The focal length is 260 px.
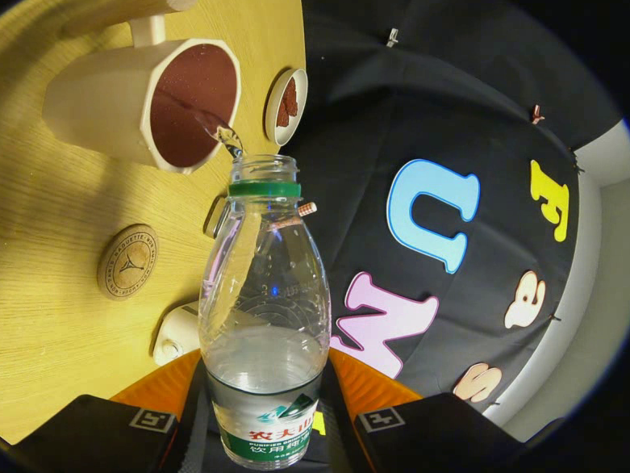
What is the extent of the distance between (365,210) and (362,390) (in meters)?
0.66

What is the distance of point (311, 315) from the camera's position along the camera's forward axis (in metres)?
0.10

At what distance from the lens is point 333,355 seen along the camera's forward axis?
0.12 metres

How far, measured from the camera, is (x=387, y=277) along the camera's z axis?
2.301 feet

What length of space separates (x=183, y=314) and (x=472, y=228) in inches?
32.06

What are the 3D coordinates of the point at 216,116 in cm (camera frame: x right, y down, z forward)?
(-5.7, -8.5, 13.8)

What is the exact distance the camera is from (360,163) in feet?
2.40

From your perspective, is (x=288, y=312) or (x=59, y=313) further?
(x=59, y=313)

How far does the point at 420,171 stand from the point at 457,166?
0.15 m

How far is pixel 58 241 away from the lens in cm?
12.4

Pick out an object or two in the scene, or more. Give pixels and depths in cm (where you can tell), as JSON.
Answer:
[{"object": "coaster", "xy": [127, 261], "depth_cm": 21.1}, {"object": "bottle", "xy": [265, 302], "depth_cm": 9.0}, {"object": "cup", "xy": [148, 104]}]

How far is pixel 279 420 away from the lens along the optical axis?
0.290 ft

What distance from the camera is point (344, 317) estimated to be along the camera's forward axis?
26.91 inches

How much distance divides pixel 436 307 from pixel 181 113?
2.617 feet

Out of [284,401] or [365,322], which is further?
[365,322]

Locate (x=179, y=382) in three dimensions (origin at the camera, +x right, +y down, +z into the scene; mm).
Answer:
(-54, 72, 85)

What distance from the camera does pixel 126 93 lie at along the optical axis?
66 millimetres

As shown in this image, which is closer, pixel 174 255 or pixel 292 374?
pixel 292 374
